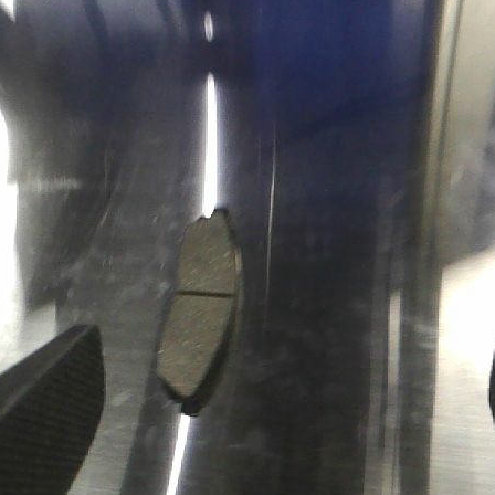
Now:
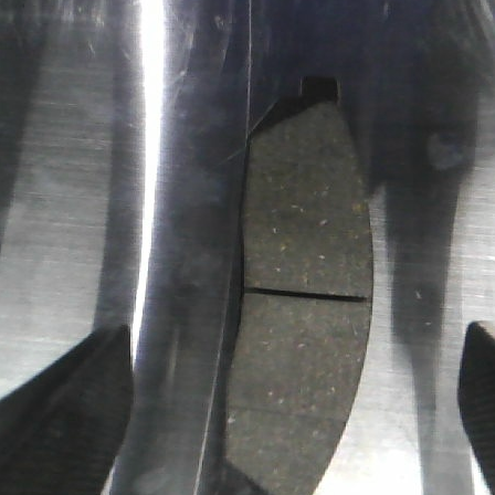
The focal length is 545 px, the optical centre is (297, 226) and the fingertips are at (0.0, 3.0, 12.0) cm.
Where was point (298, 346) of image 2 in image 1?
[195, 316]
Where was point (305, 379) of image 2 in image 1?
[197, 332]
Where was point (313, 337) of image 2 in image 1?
[203, 312]
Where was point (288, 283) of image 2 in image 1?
[194, 287]
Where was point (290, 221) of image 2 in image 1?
[197, 261]
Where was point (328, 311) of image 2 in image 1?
[211, 300]
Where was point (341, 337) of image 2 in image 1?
[216, 311]
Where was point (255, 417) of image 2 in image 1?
[173, 350]
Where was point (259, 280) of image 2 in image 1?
[181, 286]
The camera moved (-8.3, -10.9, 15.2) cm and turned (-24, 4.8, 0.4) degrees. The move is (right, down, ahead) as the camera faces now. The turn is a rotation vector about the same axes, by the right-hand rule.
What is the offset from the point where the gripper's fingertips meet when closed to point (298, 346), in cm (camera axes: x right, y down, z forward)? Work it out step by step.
Match in image 1: (195, 316)
Lens distortion: small
Corrected for the turn = (195, 316) rotated by (24, -4.8, -0.4) degrees = (144, 84)
Disparity in y = 84 − 346 = -262 px
Pixels from centre = 84 − 226 = -142 px
Depth = (focal length × move down − pixels from centre × move ahead) / disparity = (545 × (-10.9) − (-142) × 15.2) / (-262) = (-5940.5 − (-2158.4)) / (-262) = -3782.1 / (-262) = 14.4 cm
Right of the camera = (x − centre x) × depth / focal length = (298 − 297) × 14.4 / 545 = 0.0 cm
Down from the camera = (y − centre y) × depth / focal length = (346 − 226) × 14.4 / 545 = 3.2 cm
Offset = (right, down, depth) − fingertips = (0.0, 3.2, 14.4) − (0.0, 3.0, 12.0) = (0.0, 0.2, 2.4) cm
Between the fingers? no
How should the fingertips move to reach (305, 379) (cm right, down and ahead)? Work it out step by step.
Match in image 1: (197, 332)
Lens distortion: small
Corrected for the turn = (197, 332) rotated by (24, -4.8, -0.4) degrees = (147, 101)
Disparity in y = 101 − 379 = -278 px
Pixels from centre = 101 − 226 = -125 px
Depth = (focal length × move down − pixels from centre × move ahead) / disparity = (545 × (-10.9) − (-125) × 15.2) / (-278) = (-5940.5 − (-1900)) / (-278) = -4040.5 / (-278) = 14.5 cm
Right of the camera = (x − centre x) × depth / focal length = (305 − 297) × 14.5 / 545 = 0.2 cm
Down from the camera = (y − centre y) × depth / focal length = (379 − 226) × 14.5 / 545 = 4.1 cm
Offset = (right, down, depth) − fingertips = (0.2, 4.1, 14.5) − (0.0, 3.0, 12.0) = (0.2, 1.1, 2.5) cm
Between the fingers? no
